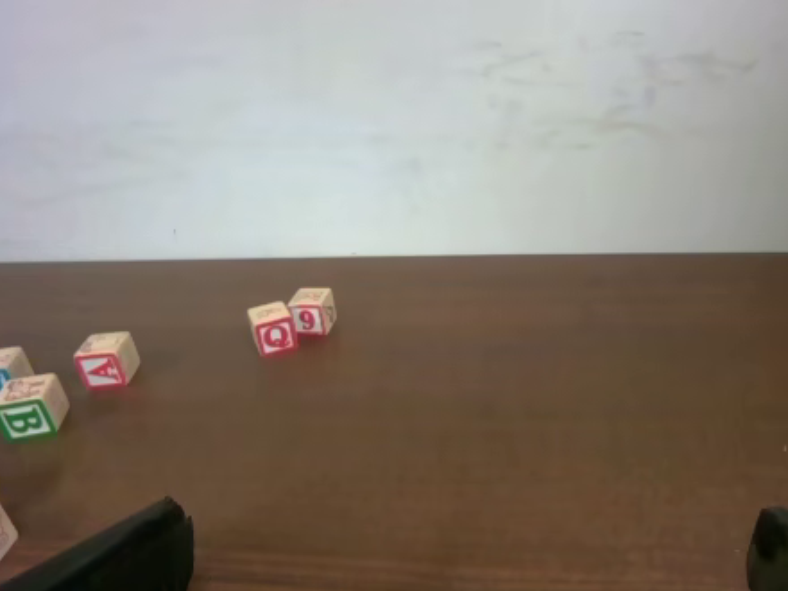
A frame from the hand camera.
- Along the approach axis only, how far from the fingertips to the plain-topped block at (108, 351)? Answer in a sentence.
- Along the gripper's pointing direction, the plain-topped block at (108, 351) lies ahead of the fingertips by 0.298 metres.
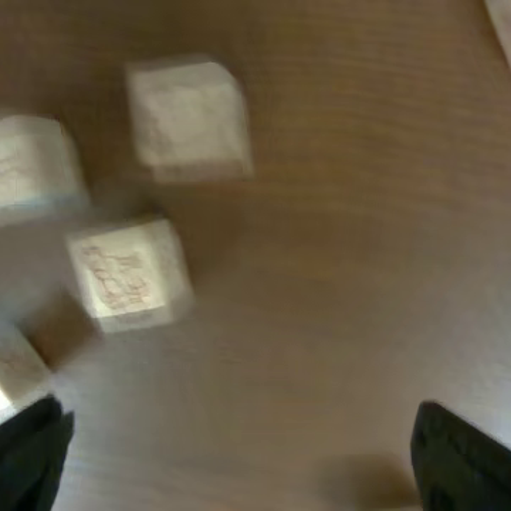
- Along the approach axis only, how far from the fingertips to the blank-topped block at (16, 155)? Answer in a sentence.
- Along the gripper's pointing direction, the blank-topped block at (16, 155) lies ahead of the fingertips by 0.095 metres.
